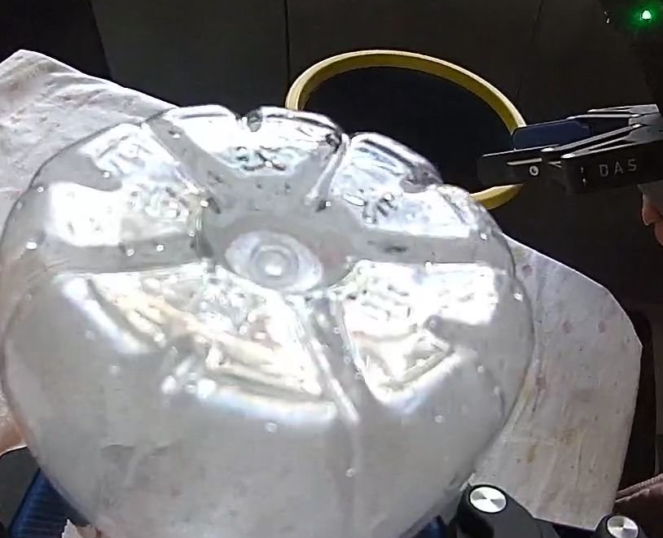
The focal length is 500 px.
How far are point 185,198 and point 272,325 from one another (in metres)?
0.028

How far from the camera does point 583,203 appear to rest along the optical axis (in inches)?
36.52

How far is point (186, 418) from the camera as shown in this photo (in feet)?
0.195

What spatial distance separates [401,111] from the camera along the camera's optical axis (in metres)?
0.543

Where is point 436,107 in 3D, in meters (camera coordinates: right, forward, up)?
(0.122, 0.532, 0.176)

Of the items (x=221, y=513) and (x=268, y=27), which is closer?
(x=221, y=513)

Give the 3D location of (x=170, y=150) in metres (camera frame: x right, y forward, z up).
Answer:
(-0.029, 0.088, 0.022)

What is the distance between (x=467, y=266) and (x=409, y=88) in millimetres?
487

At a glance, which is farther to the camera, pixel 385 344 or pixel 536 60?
pixel 536 60

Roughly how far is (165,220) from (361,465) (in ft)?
0.158

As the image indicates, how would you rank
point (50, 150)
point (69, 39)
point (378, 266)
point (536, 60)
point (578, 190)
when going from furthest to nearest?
point (69, 39) → point (536, 60) → point (50, 150) → point (578, 190) → point (378, 266)

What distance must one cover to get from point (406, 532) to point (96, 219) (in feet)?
0.220

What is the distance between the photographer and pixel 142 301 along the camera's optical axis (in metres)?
0.067

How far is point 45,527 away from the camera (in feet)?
0.234

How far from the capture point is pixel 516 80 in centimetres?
75.9

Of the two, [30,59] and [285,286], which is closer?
[285,286]

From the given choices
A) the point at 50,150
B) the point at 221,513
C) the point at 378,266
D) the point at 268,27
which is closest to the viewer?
the point at 221,513

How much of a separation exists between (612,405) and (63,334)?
0.275 m

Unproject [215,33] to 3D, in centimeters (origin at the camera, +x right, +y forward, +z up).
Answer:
(-19.2, 82.2, 42.9)

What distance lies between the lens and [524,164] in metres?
0.259

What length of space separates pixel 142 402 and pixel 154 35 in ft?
3.163

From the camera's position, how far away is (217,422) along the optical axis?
6.0 centimetres

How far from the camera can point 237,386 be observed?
0.206 feet
